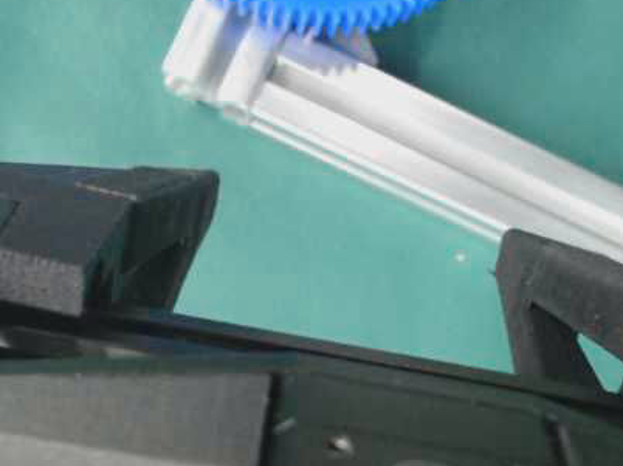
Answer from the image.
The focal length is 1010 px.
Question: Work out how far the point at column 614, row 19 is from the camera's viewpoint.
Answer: 13.0 in

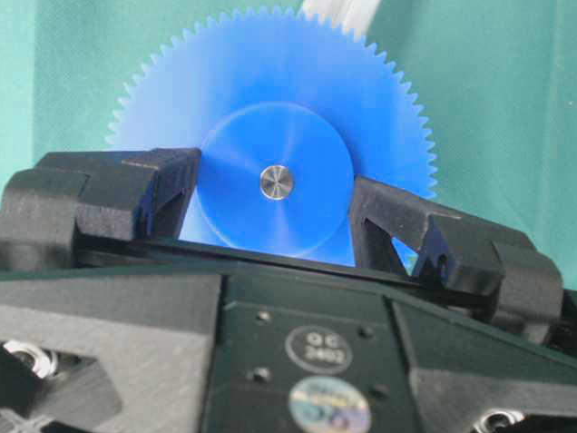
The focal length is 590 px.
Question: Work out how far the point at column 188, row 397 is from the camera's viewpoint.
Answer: 3.3 in

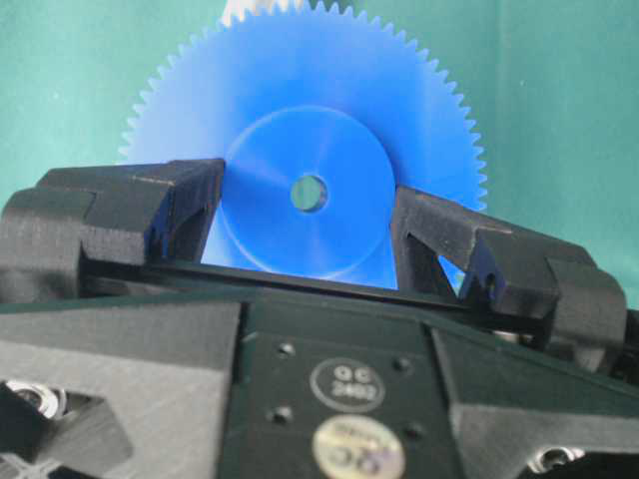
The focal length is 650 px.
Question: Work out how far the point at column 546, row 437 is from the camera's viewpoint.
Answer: 3.5 in

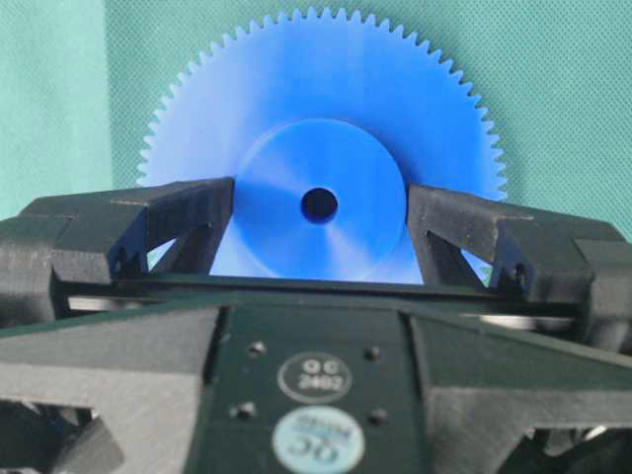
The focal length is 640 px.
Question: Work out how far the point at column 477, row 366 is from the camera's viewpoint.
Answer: 3.6 in

